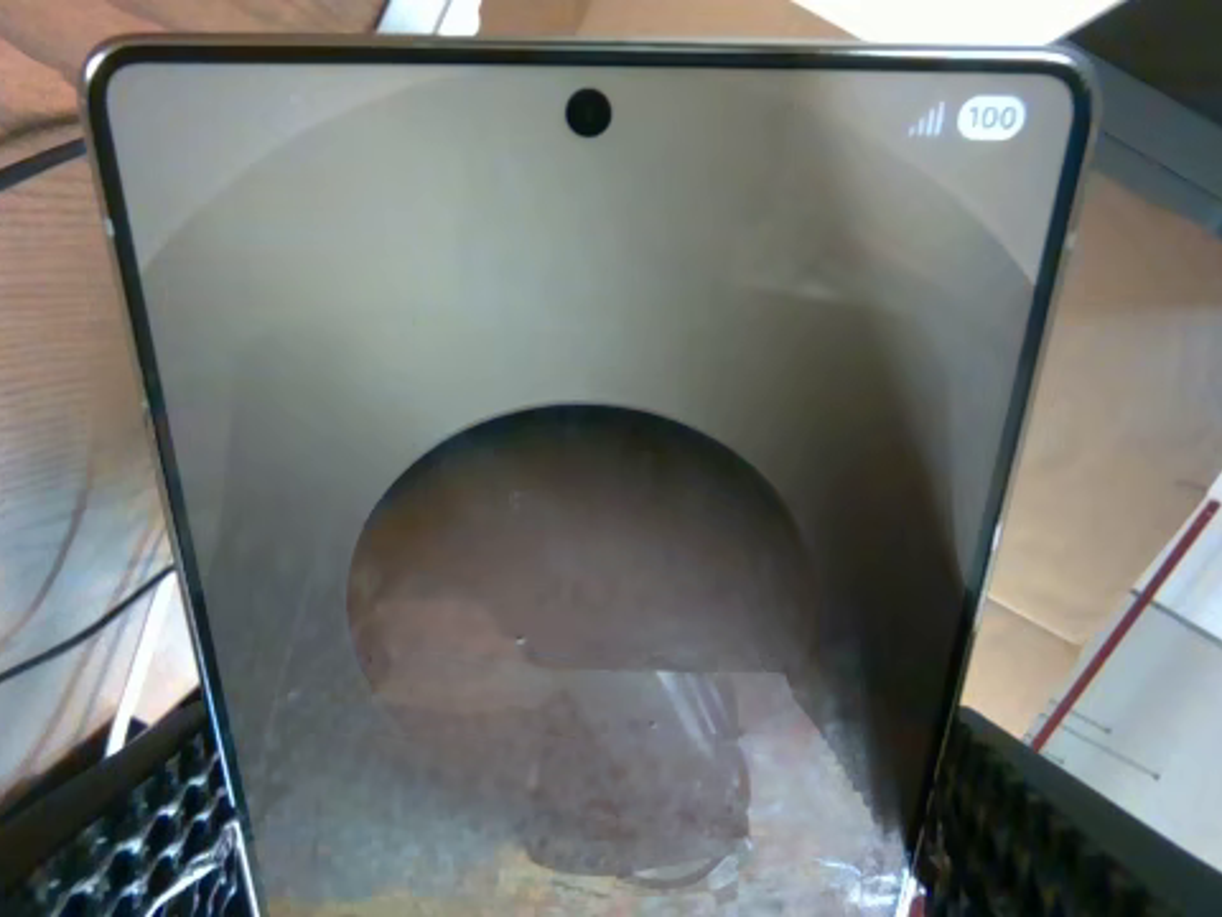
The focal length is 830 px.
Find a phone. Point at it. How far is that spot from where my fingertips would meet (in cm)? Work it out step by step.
Where the fingertips would meet: at (574, 752), depth ~ 9.5 cm
Phone: at (589, 304), depth ~ 7.3 cm
Forward = object depth - fingertip depth = 7.3 - 9.5 = -2.2 cm
Right of the fingertips ~ 0.2 cm
Down from the fingertips ~ -4.7 cm
Straight-line distance = sqrt(forward**2 + right**2 + down**2) = sqrt((-2.2)**2 + 0.2**2 + (-4.7)**2) = 5.2 cm
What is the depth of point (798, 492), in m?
0.08
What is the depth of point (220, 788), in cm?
9.2
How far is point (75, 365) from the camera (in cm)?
31.4
